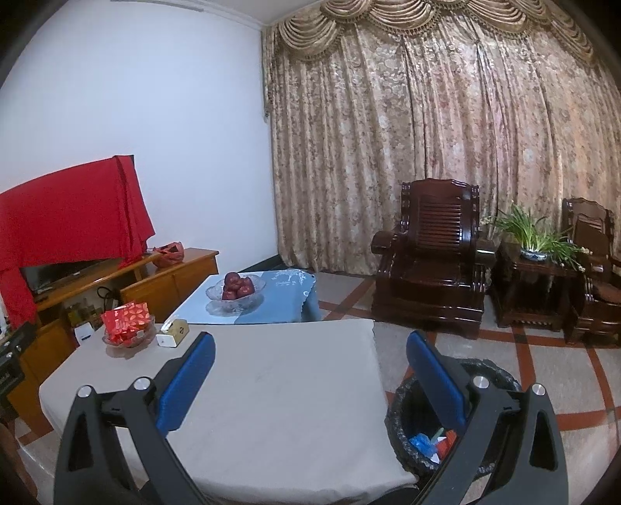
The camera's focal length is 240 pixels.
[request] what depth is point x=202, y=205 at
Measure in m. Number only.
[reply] 2.0
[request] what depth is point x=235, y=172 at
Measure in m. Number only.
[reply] 2.3
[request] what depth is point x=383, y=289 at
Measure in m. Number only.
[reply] 1.6
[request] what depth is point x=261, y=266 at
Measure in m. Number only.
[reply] 2.8
